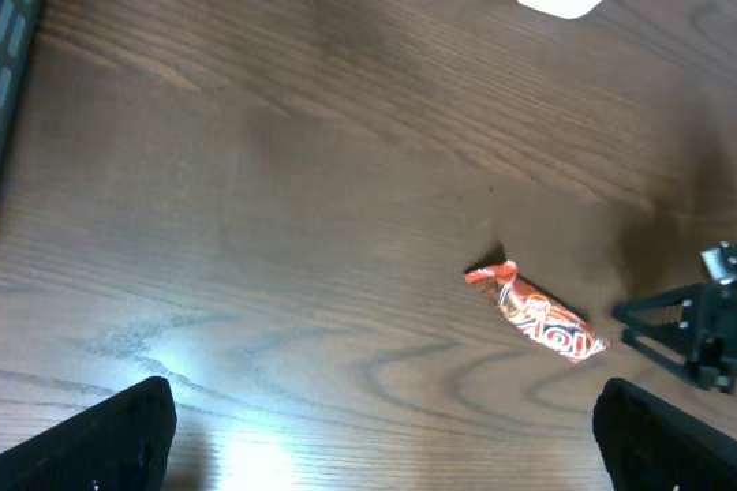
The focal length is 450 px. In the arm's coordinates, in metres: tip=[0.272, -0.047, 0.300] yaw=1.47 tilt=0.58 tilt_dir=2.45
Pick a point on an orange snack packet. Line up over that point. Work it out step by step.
Orange snack packet: at (556, 328)
Spot straight below the gripper: (258, 288)
Error right in the picture: about 0.300 m
Error up in the picture: about -0.044 m
Picture right, in the arm's axes = (cos(yaw), sin(yaw)) = (cos(1.47), sin(1.47)) = (0.101, 0.995)
Picture up, in the arm's axes = (-sin(yaw), cos(yaw)) = (-0.995, 0.101)
Move = error right * picture right + error up * picture up = 0.300 * (0.101, 0.995) + (-0.044) * (-0.995, 0.101) = (0.074, 0.294) m
Goal = tip + move = (0.272, -0.047) + (0.074, 0.294) = (0.346, 0.247) m
Length of the move = sqrt(0.074^2 + 0.294^2) = 0.303 m
Lined up before moving (within 0.02 m)? 0.303 >= 0.02, so no
